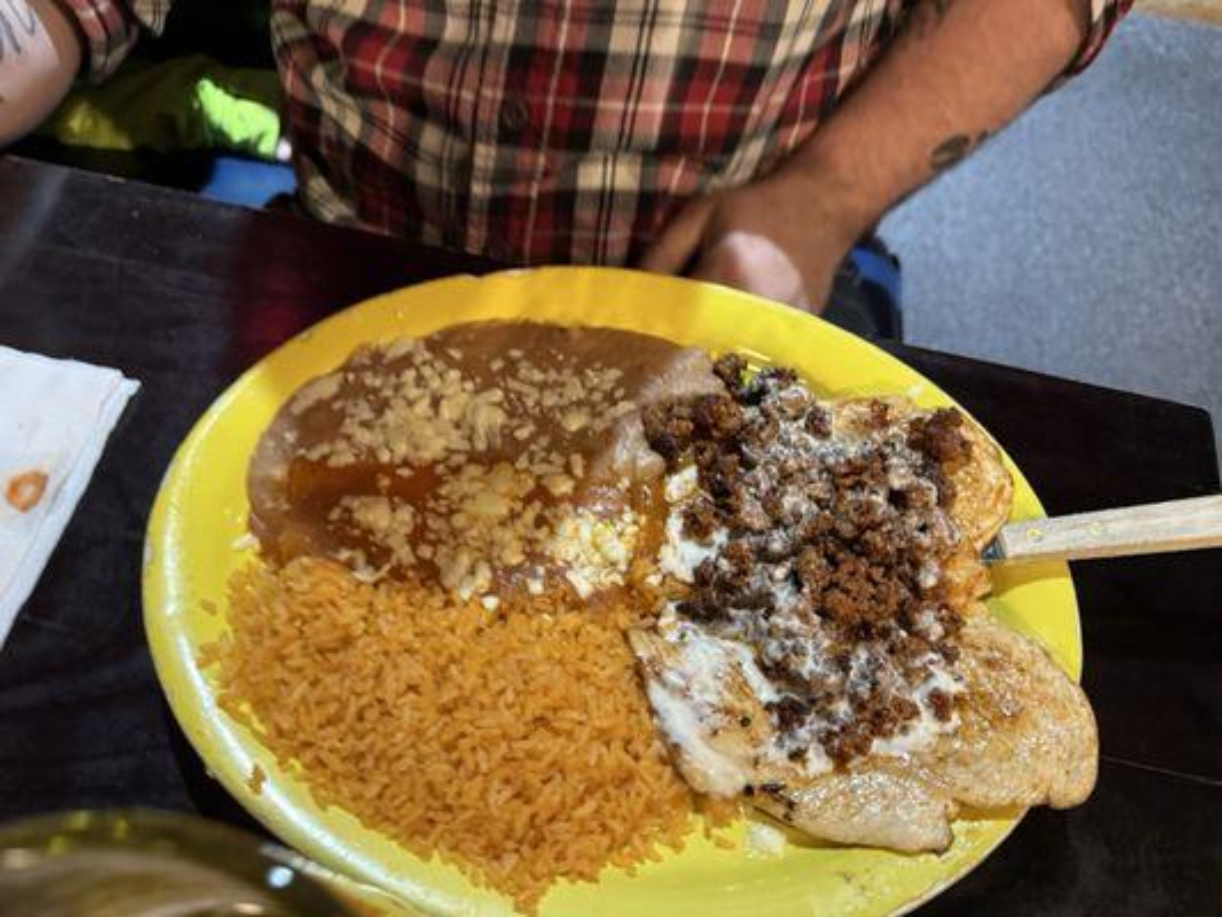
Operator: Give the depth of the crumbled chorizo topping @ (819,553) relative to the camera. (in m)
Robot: 0.60 meters.
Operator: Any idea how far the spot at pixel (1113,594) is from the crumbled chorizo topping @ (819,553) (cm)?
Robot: 11 centimeters.
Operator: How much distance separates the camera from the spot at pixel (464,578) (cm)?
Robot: 59 centimeters.
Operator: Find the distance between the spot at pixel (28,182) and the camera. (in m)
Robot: 0.68 meters.
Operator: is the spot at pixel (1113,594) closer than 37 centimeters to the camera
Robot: No.
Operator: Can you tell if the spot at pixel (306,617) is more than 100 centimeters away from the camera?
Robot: No.
